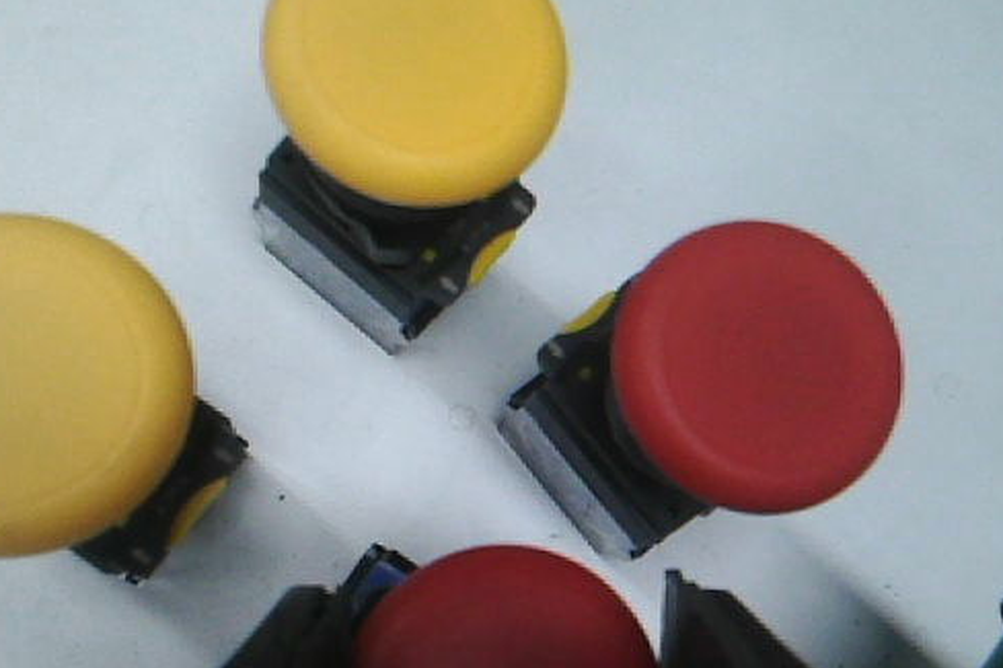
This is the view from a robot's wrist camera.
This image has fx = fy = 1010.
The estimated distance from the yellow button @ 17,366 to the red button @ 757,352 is 86 millimeters.
